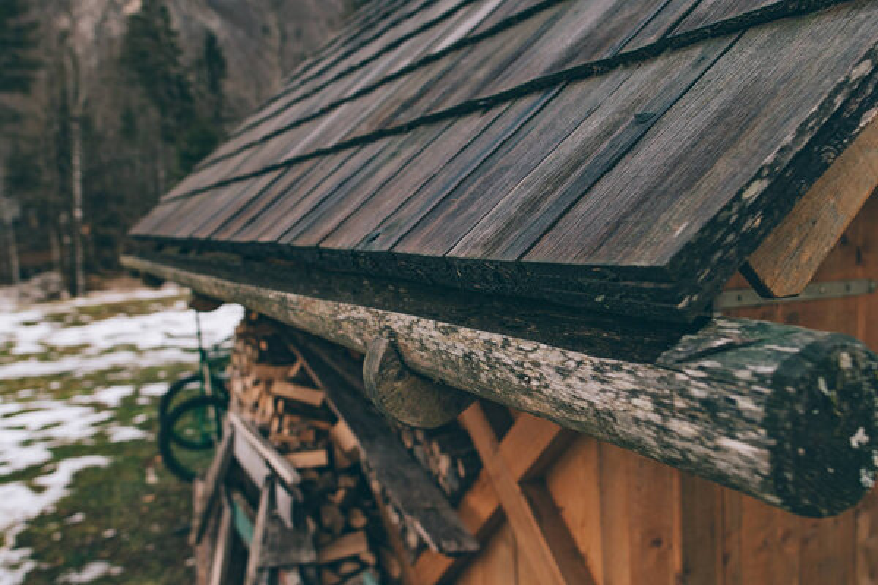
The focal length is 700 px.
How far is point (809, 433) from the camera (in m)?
0.77
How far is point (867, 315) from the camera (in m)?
1.60
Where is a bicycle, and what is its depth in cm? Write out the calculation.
Position in the image: (193, 413)
Edge pixels: (177, 477), (198, 312)
Span in the image = sqrt((198 - 177)^2 + (477 - 312)^2) = 166 px
Real span: about 105.0 cm
Depth = focal length * real span / span in the image = 700 * 105.0 / 166 = 442.8 cm
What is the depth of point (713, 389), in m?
0.80
